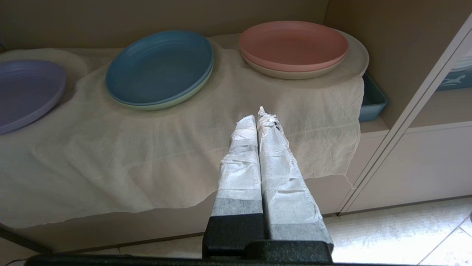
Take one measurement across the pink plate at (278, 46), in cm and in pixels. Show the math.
Actual size ~ 18.2 cm
Edge pixels: (240, 46), (348, 46)
Size in the image = 348 - 240 = 108 px
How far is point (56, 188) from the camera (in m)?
0.392
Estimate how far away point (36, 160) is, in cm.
35.7
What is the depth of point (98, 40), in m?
0.534
